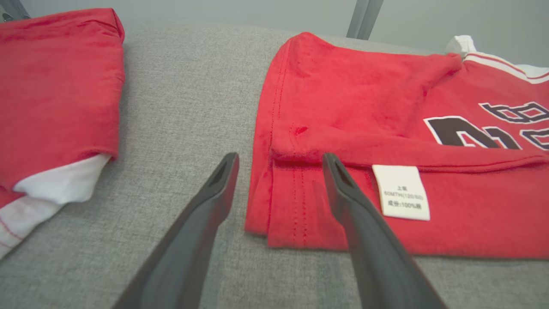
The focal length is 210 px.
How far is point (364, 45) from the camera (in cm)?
29.0
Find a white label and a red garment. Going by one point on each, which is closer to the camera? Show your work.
White label: pixel (403, 195), depth ~ 11.0 cm
Red garment: pixel (351, 102), depth ~ 17.8 cm
Depths: 11.0 < 17.8
Closer: white label
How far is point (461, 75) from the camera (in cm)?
21.1
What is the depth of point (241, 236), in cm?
10.9
